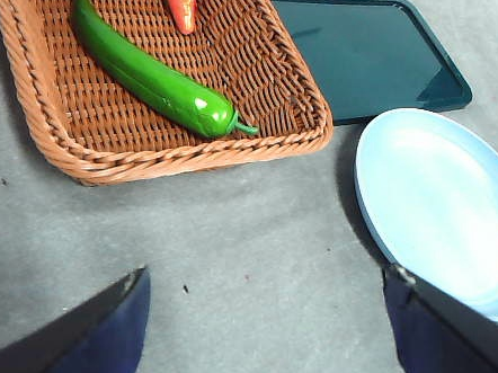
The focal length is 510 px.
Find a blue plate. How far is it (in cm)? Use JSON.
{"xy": [453, 210], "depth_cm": 45.7}
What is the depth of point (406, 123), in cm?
46.7
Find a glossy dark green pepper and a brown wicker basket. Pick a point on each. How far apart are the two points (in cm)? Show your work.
Glossy dark green pepper: pixel (150, 79), depth: about 33.7 cm
Brown wicker basket: pixel (273, 77), depth: about 38.2 cm
Gap across the image: about 8.2 cm
Depth gap = 38.2 - 33.7 = 4.5 cm
Distance = sqrt(gap across the image^2 + depth gap^2) = sqrt(8.2^2 + 4.5^2) = 9.4 cm
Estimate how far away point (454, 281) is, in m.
0.412
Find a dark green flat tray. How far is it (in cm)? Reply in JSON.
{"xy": [368, 47], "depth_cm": 53.5}
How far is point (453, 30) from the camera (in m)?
0.646
